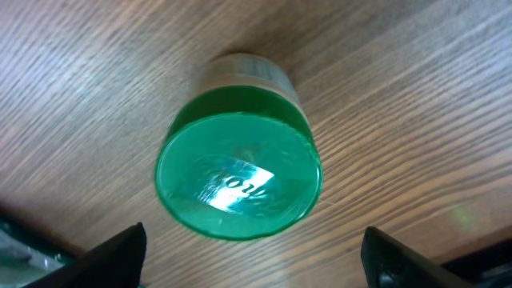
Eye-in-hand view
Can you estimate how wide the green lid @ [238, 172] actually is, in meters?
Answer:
about 0.063 m
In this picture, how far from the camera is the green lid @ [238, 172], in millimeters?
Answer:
about 97 mm
